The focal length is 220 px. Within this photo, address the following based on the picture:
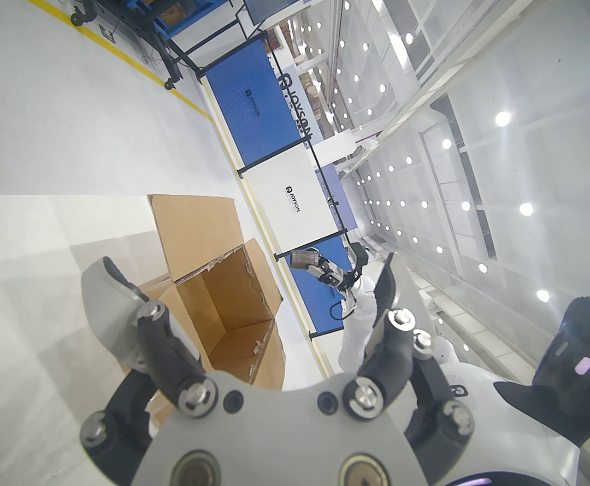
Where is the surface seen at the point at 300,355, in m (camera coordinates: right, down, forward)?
(0.257, 1.503, 3.027)

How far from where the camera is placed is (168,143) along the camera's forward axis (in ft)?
5.969

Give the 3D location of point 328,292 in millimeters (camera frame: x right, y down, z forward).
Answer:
(713, 697, 3408)

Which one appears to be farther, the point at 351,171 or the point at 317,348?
the point at 351,171

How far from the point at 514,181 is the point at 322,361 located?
4.755m

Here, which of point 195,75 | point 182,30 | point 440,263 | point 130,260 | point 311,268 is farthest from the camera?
point 440,263

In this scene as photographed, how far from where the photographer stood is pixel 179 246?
0.312 m

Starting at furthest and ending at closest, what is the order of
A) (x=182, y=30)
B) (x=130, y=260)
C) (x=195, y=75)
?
(x=195, y=75) > (x=182, y=30) > (x=130, y=260)

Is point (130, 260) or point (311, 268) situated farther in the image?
point (311, 268)

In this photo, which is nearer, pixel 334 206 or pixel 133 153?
pixel 133 153

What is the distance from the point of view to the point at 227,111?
302.7cm

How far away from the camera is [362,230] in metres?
7.683

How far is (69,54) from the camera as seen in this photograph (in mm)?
1142

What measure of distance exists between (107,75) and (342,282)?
79.90 inches

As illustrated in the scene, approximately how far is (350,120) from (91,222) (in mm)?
8280

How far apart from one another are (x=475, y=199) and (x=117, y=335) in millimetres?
6359

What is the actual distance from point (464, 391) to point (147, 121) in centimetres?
226.4

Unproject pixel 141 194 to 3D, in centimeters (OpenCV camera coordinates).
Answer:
(-88.3, -33.0, 136.1)

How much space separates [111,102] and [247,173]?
191.5cm

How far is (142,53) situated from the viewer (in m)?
1.913

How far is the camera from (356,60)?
581.4 centimetres

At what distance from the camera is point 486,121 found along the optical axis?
12.454ft

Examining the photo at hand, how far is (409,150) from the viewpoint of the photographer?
19.292 ft
